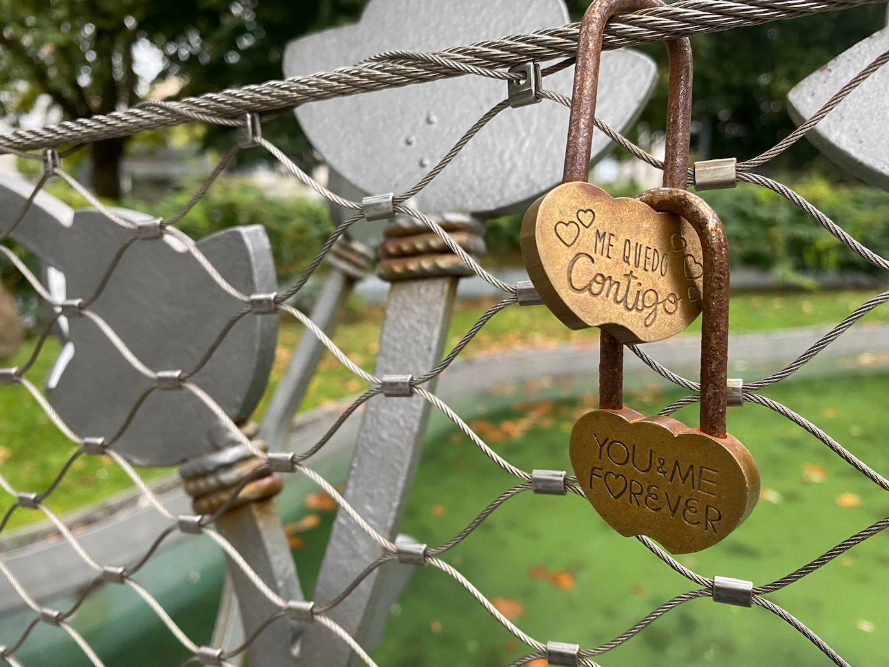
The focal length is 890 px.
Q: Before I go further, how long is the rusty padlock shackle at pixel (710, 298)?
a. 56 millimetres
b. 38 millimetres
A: a
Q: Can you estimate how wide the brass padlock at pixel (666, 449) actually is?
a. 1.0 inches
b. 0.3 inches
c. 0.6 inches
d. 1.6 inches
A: d
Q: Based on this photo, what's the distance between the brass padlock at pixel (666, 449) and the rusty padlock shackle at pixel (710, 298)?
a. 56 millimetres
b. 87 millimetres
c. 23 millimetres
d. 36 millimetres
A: d
